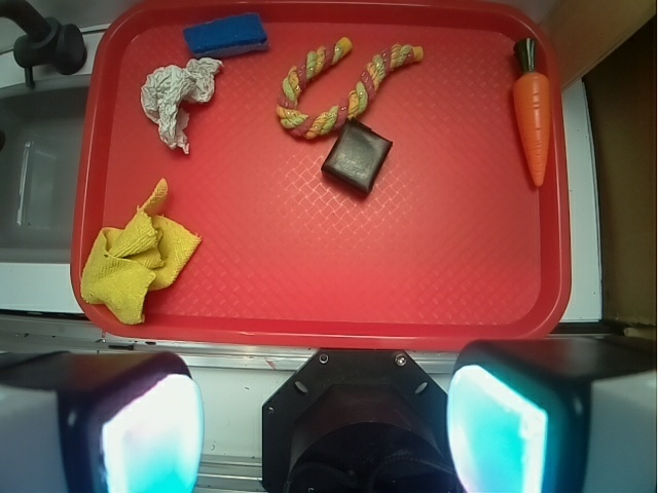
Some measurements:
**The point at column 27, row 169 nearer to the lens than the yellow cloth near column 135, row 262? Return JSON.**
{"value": false}

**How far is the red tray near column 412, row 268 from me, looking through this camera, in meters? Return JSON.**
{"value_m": 0.280}

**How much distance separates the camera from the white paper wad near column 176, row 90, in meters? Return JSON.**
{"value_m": 0.270}

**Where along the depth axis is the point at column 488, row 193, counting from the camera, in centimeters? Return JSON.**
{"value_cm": 28.2}

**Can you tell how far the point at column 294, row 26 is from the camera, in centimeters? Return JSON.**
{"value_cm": 29.8}

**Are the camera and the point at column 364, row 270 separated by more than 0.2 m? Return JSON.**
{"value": true}

